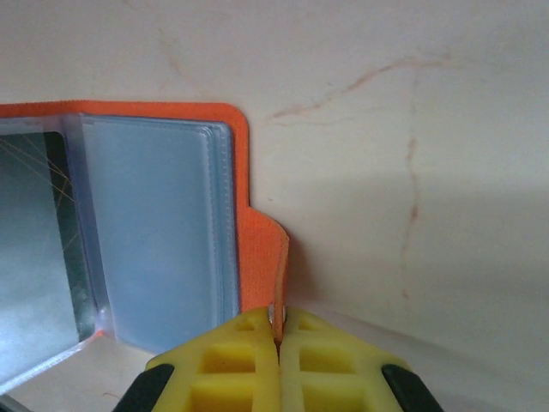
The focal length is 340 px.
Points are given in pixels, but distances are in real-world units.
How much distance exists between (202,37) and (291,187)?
0.162 feet

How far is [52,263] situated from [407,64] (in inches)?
5.22

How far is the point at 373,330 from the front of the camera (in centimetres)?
9.7

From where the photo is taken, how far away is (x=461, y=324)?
0.085 meters

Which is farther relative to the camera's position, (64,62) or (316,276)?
(64,62)

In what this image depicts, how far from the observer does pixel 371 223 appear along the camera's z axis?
0.289ft

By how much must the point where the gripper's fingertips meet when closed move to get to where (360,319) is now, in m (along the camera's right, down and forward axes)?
(0.024, 0.000, 0.004)

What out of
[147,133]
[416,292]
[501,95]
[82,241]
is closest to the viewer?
[501,95]

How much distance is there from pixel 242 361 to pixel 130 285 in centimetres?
7.8

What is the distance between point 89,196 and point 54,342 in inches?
2.29

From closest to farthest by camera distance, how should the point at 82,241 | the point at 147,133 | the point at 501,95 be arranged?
the point at 501,95 → the point at 147,133 → the point at 82,241

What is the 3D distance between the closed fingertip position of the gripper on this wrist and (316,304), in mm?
16

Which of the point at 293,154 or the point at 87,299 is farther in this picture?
the point at 87,299

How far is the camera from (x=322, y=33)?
80 millimetres

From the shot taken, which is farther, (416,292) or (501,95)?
(416,292)

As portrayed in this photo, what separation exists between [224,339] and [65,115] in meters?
0.102

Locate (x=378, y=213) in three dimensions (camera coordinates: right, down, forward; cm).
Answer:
(2.7, 0.2, 8.6)

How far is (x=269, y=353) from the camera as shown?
68mm

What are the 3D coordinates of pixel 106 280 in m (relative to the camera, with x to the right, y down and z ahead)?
(-0.069, 0.031, 0.139)

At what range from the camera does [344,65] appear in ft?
0.261

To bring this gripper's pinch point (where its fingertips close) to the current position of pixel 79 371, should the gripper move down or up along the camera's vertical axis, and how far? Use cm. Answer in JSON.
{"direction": "down", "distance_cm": 6.4}

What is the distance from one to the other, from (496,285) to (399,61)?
0.056 metres

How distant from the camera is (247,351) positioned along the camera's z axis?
0.236ft

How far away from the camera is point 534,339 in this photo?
7.8 cm

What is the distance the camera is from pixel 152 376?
0.060 metres

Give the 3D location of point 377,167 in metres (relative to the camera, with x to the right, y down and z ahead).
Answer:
(0.026, -0.009, 0.083)

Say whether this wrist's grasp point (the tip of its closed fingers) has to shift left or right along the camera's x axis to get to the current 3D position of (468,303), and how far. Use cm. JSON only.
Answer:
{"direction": "right", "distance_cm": 4.7}
